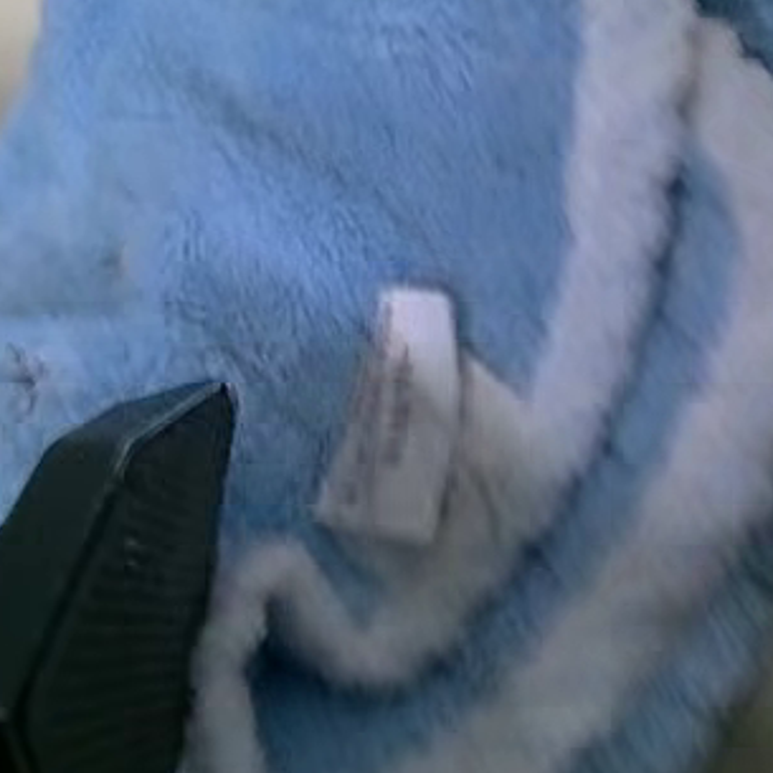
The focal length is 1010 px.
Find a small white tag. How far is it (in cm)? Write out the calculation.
Location: (383, 487)
Edge pixels: (371, 537), (433, 291)
Size in pixels = sqrt((433 - 371)^2 + (537 - 291)^2) = 254 px
Physical size ≈ 2.3 cm
Distance = focal length * physical size / size in pixels = 1010 * 2.3 / 254 = 9.1 cm
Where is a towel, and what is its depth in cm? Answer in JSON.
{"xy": [503, 102], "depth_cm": 9.2}
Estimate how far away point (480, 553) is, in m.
0.086
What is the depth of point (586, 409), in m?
0.084
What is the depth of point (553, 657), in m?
0.084
